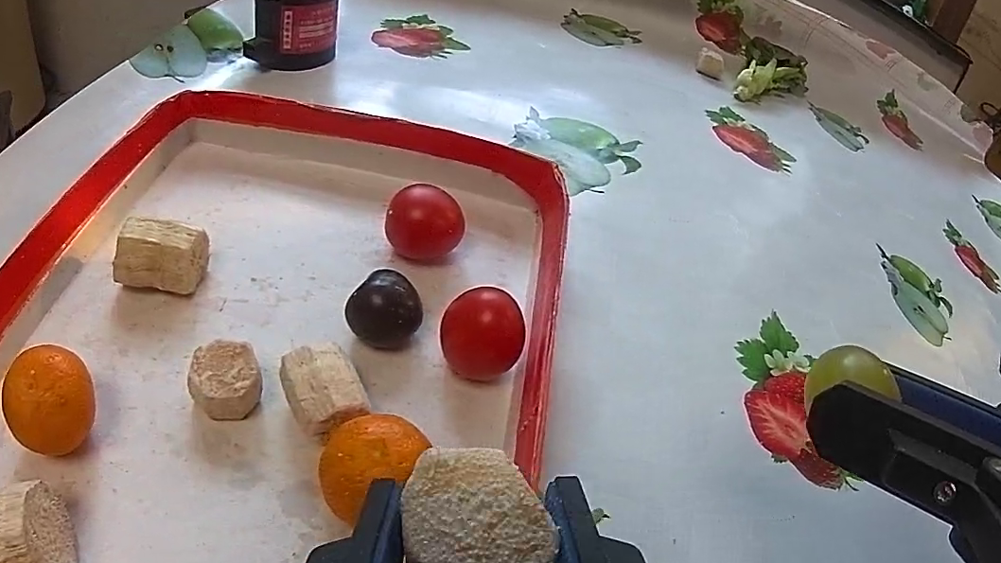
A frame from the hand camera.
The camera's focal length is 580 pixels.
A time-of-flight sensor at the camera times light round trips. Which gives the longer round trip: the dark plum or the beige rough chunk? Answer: The dark plum.
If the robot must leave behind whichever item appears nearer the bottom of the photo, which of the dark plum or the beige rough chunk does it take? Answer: The dark plum.
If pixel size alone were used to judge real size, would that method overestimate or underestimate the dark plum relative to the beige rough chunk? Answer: Underestimate.
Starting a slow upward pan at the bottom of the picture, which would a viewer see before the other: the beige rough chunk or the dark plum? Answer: The beige rough chunk.
